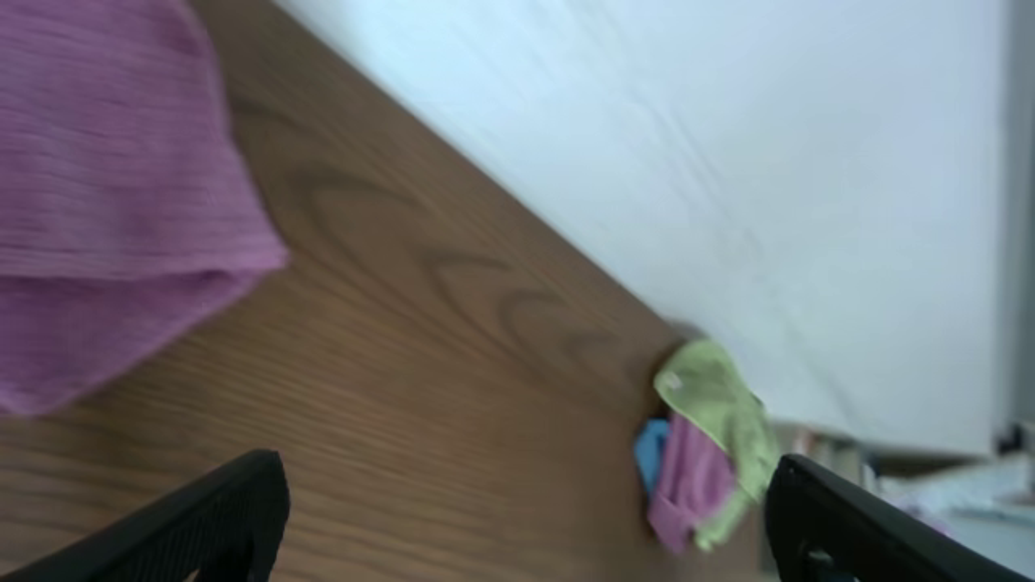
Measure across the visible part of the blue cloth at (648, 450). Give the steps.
Actual size ~ 7.7 cm
Opposite edges: (642, 480), (656, 419)
Size in the image = sqrt((656 - 642)**2 + (480 - 419)**2) = 63 px
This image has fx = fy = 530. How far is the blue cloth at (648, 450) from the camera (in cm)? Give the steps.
Distance from the camera = focal length * actual size / size in the image = 530 * 7.7 / 63 = 64.8 cm
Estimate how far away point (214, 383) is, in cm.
28.4
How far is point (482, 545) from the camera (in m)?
0.43
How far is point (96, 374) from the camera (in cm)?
22.8
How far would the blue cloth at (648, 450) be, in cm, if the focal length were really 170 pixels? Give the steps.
Distance from the camera = focal length * actual size / size in the image = 170 * 7.7 / 63 = 20.8 cm
